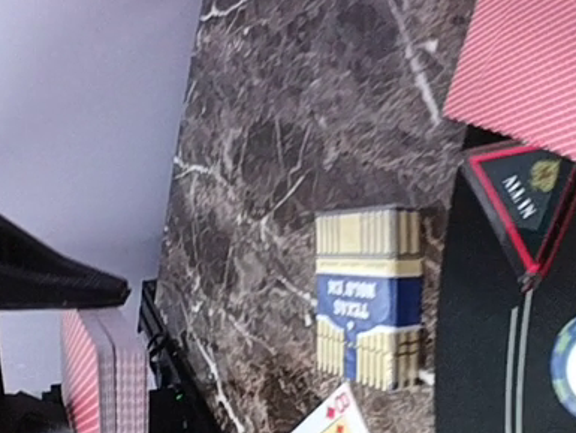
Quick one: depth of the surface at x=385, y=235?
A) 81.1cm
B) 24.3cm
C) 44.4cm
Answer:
B) 24.3cm
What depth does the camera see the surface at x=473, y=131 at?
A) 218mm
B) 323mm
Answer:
A) 218mm
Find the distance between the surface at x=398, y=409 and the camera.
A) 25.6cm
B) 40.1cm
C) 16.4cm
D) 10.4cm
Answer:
A) 25.6cm
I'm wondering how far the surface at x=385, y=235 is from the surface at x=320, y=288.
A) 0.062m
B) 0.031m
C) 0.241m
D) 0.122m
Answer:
A) 0.062m
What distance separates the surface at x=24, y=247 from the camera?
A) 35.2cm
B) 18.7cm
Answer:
B) 18.7cm
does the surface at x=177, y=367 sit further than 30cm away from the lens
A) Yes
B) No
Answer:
A) Yes
